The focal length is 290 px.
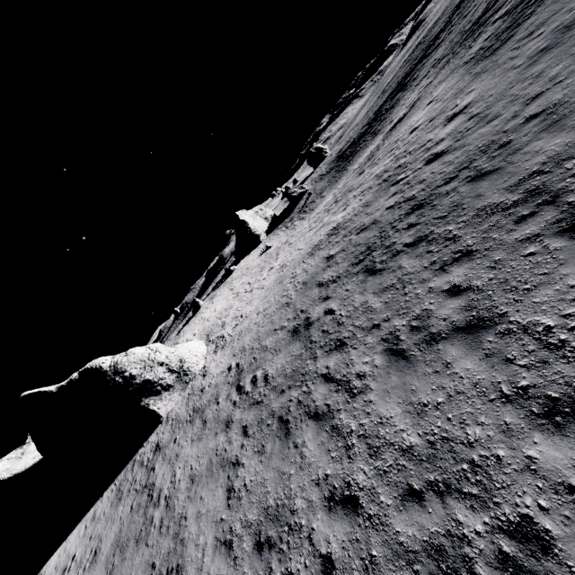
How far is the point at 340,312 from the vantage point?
1015cm

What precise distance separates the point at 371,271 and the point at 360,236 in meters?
3.62

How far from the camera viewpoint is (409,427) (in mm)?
5301

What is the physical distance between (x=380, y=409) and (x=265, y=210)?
57961 millimetres

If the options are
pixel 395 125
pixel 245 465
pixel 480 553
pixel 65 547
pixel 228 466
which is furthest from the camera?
pixel 395 125

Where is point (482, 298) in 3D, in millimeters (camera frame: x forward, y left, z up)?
(5719, -3869, -223)

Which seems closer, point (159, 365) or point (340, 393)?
point (340, 393)

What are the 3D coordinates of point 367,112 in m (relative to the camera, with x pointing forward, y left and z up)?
(55.72, -15.41, 33.87)

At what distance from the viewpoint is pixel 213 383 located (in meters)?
16.3

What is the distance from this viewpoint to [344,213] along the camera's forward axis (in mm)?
19109

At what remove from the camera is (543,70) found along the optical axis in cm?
893

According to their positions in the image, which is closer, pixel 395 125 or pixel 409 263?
pixel 409 263

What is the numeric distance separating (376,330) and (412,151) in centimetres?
1189

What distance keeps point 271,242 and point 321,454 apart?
46.1 metres

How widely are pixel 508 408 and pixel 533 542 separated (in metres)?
1.54

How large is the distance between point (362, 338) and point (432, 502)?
4.26m

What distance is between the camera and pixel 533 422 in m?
3.87

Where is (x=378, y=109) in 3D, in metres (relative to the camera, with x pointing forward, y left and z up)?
(45.59, -14.46, 28.28)

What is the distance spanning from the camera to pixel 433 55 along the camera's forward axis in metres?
31.8

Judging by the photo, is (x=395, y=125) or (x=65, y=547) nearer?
(x=65, y=547)

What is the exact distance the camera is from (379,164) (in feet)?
67.6

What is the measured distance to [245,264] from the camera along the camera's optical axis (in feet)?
160

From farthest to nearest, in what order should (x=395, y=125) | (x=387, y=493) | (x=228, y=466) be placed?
1. (x=395, y=125)
2. (x=228, y=466)
3. (x=387, y=493)
